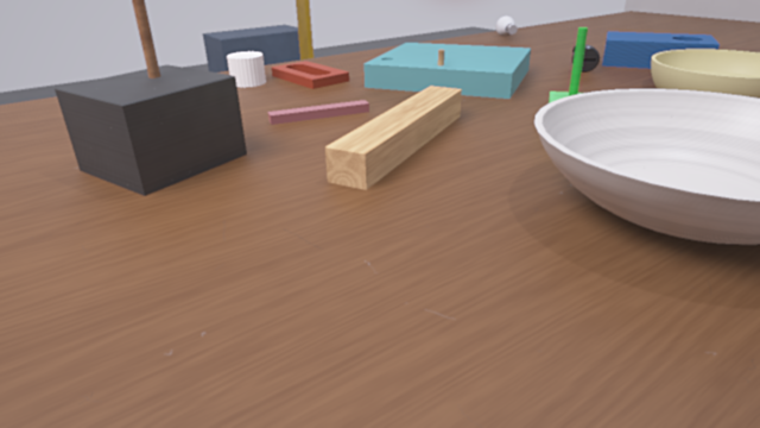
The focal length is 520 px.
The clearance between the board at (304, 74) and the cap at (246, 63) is 14 mm.
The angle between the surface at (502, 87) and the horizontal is 90 degrees.
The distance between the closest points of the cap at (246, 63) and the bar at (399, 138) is 167 mm.
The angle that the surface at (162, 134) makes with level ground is 90 degrees.
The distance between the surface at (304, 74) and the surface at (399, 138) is 203 mm.
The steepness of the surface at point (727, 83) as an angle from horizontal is 82 degrees.
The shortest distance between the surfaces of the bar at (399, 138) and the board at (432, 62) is 53 mm.
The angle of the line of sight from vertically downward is 62 degrees.
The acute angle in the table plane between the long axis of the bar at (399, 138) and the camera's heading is 28 degrees.
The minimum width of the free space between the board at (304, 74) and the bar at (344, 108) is 74 mm.
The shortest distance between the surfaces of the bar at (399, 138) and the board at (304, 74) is 116 mm.
